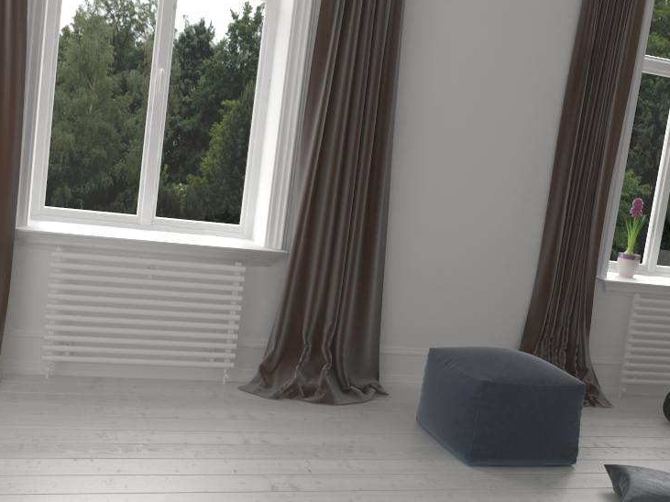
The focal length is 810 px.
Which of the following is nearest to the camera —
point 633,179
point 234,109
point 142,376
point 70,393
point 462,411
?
point 462,411

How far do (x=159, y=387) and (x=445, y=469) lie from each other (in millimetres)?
1394

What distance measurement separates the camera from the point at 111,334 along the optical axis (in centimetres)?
384

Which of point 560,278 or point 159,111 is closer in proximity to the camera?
point 159,111

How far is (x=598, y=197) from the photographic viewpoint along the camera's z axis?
450 centimetres

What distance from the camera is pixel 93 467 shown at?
2815mm

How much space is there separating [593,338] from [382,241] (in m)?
1.49

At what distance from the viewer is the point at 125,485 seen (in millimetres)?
2705

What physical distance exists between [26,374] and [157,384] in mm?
594

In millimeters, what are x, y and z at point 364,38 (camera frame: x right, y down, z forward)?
(140, -1020, 3893)

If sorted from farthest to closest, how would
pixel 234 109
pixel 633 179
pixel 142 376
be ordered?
pixel 633 179
pixel 234 109
pixel 142 376

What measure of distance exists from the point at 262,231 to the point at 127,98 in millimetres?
941

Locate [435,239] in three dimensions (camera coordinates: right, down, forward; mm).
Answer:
(533, -61, 4303)

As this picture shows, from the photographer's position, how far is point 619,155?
457 centimetres

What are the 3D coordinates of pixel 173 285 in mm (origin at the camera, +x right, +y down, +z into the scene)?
(-753, 160, 3787)

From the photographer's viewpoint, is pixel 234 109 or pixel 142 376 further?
pixel 234 109

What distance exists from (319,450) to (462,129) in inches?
74.3

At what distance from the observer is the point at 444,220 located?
4.30m

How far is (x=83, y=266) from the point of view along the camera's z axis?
144 inches

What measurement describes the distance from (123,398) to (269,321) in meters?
0.84

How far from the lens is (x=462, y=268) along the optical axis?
4.38m

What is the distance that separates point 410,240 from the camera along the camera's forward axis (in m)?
4.25
